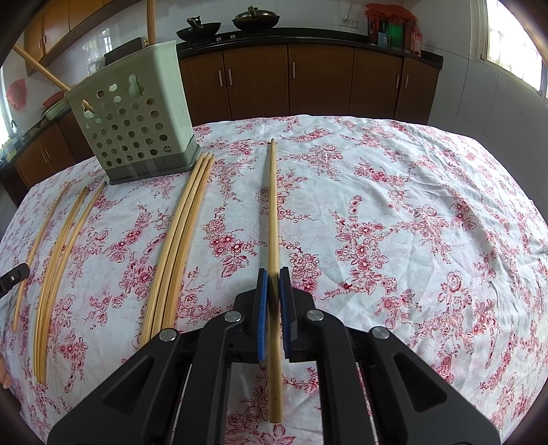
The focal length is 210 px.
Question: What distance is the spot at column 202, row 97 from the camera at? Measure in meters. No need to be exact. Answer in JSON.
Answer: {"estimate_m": 1.09}

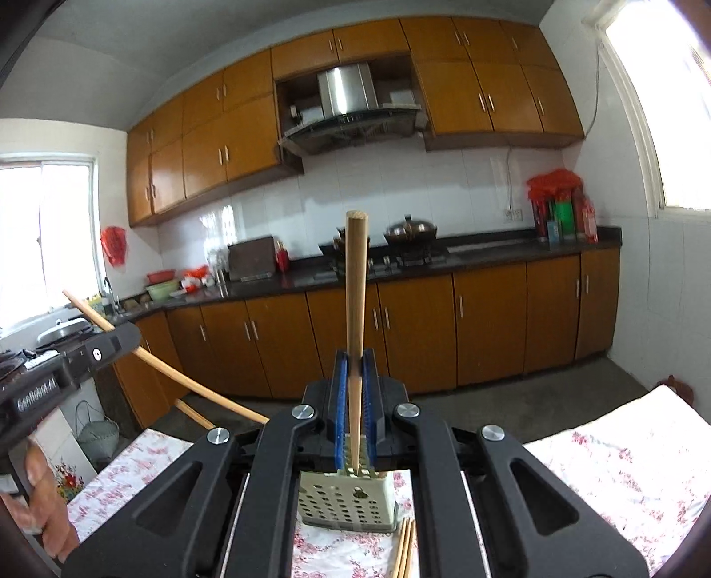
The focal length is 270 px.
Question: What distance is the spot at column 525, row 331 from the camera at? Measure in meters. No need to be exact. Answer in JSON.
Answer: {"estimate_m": 1.27}

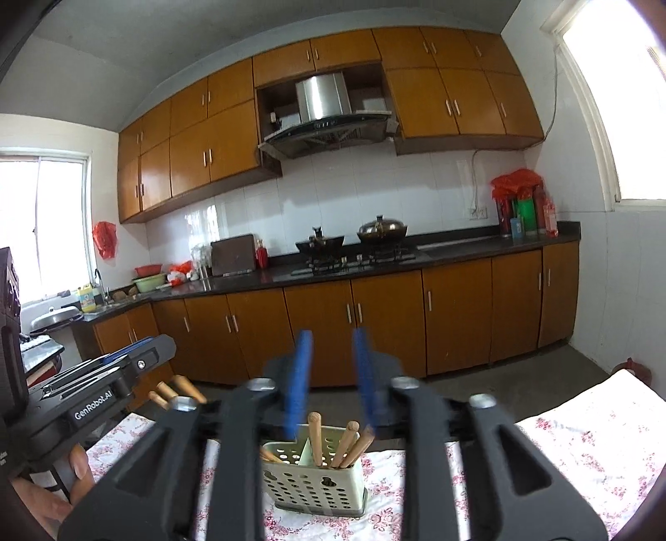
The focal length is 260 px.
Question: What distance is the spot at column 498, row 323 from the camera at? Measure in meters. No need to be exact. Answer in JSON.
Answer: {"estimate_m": 1.25}

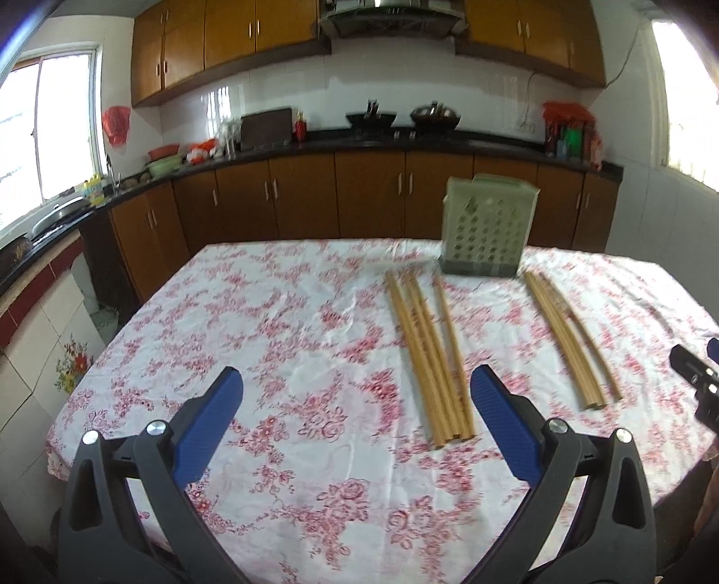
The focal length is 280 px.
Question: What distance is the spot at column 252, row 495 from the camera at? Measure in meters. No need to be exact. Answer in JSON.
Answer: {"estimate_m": 0.15}

